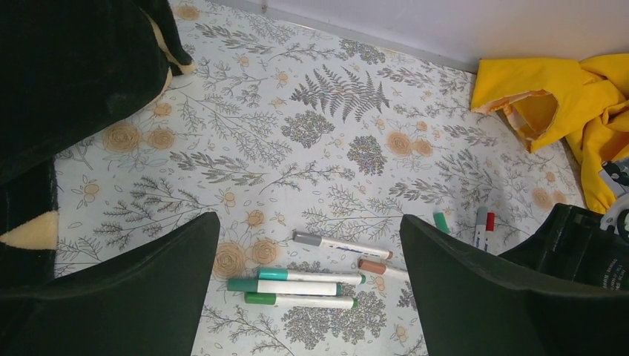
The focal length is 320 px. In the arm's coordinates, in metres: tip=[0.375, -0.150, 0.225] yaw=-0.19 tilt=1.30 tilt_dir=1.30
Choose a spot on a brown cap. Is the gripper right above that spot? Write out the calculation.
Brown cap: pixel (371, 265)
Spot straight below the gripper: (253, 277)
Error right in the picture ≈ 0.136 m
Error up in the picture ≈ 0.018 m
Picture right, in the arm's axes = (cos(yaw), sin(yaw)) = (cos(-0.19), sin(-0.19)) = (0.982, -0.189)
Picture up, in the arm's axes = (-sin(yaw), cos(yaw)) = (0.189, 0.982)
Move = error right × picture right + error up × picture up = 0.136 × (0.982, -0.189) + 0.018 × (0.189, 0.982) = (0.137, -0.008) m
Goal = tip + move = (0.375, -0.150) + (0.137, -0.008) = (0.512, -0.158) m
Length of the move = √(0.137² + (-0.008)²) = 0.137 m
Lined up (within 0.02 m)? 0.137 ≥ 0.02, so no
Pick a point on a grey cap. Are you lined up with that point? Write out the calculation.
Grey cap: pixel (305, 239)
Spot straight below the gripper: (253, 277)
Error right in the picture ≈ 0.055 m
Error up in the picture ≈ 0.043 m
Picture right, in the arm's axes = (cos(yaw), sin(yaw)) = (cos(-0.19), sin(-0.19)) = (0.982, -0.189)
Picture up, in the arm's axes = (-sin(yaw), cos(yaw)) = (0.189, 0.982)
Move = error right × picture right + error up × picture up = 0.055 × (0.982, -0.189) + 0.043 × (0.189, 0.982) = (0.062, 0.032) m
Goal = tip + move = (0.375, -0.150) + (0.062, 0.032) = (0.437, -0.118) m
Length of the move = √(0.062² + 0.032²) = 0.070 m
Lined up (within 0.02 m)? 0.070 ≥ 0.02, so no
